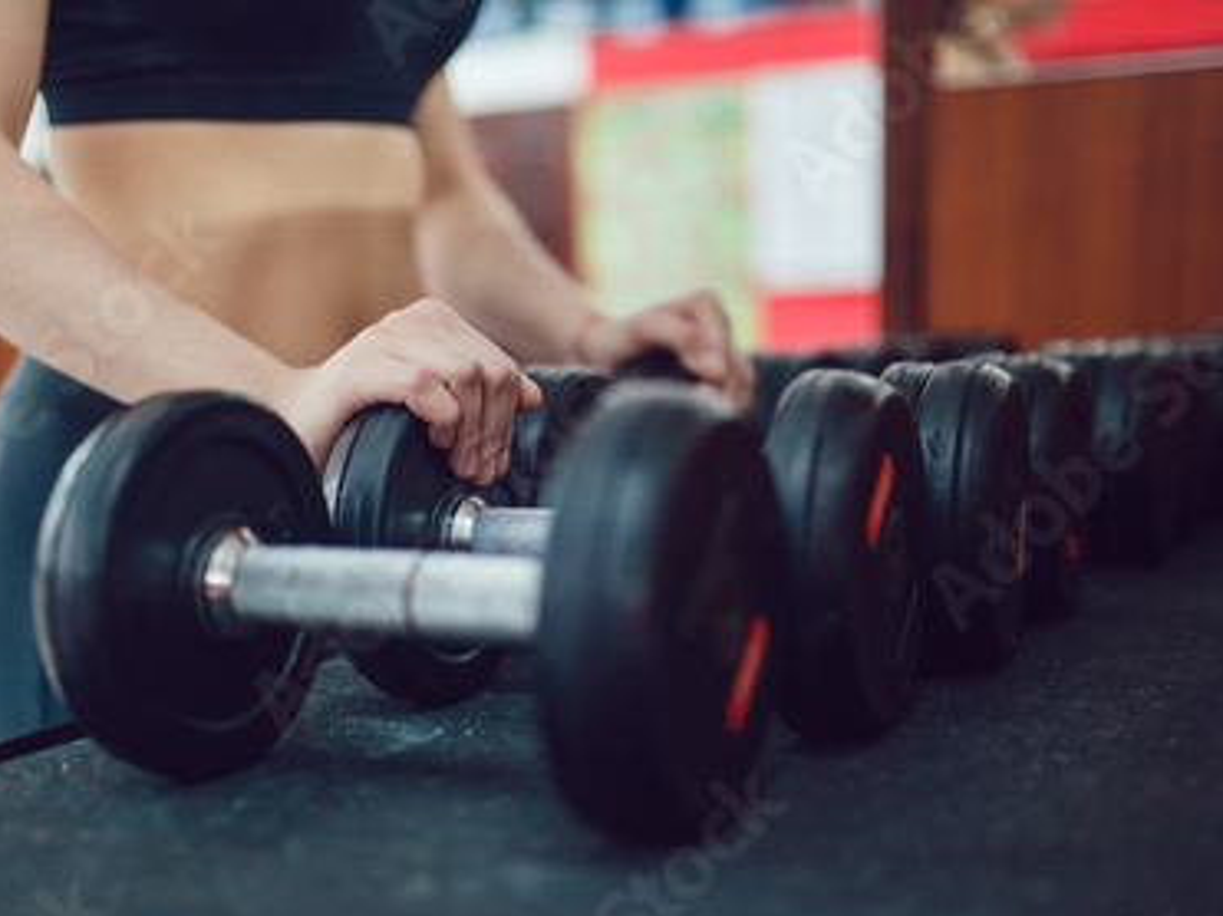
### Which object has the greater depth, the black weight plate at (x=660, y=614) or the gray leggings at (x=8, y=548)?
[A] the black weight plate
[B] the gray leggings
[B] the gray leggings

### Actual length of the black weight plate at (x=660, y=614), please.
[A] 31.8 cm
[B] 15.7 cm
[B] 15.7 cm

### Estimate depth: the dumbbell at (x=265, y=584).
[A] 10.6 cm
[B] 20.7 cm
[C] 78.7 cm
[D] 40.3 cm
[C] 78.7 cm

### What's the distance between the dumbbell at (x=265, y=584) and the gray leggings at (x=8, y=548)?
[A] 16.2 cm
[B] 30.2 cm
[B] 30.2 cm

